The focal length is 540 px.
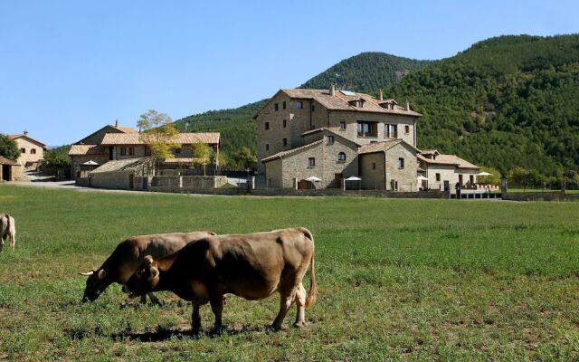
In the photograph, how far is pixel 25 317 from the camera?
1057cm

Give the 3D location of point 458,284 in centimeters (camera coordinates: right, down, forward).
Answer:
(419, 257, 1335)

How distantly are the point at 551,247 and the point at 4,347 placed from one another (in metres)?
17.6

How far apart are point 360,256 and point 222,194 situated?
44911 millimetres

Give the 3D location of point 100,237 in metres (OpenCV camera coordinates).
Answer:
(-8.59, 2.58, 24.52)

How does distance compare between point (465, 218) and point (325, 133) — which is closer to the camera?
point (465, 218)

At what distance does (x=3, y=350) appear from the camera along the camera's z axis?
849 centimetres

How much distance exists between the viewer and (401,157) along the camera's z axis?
67.0 meters

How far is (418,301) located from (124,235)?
56.6ft

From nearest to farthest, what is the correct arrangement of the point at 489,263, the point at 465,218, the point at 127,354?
the point at 127,354 → the point at 489,263 → the point at 465,218

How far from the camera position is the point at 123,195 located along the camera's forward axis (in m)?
56.2

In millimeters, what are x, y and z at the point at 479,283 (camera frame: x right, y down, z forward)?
(4742, 2557, 13398)

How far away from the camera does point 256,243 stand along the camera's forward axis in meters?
9.55

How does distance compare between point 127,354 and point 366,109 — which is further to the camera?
point 366,109

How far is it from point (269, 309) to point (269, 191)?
49.7 metres

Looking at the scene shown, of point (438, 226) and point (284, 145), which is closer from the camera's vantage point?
point (438, 226)

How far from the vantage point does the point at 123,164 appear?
7444 cm

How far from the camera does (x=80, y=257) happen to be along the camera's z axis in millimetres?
18781

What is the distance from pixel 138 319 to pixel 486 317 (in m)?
6.60

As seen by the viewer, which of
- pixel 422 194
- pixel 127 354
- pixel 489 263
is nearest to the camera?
pixel 127 354

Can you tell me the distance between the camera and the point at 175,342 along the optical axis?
8.73 m

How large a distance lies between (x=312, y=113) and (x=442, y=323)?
68182 mm

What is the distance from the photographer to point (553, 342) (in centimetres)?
845
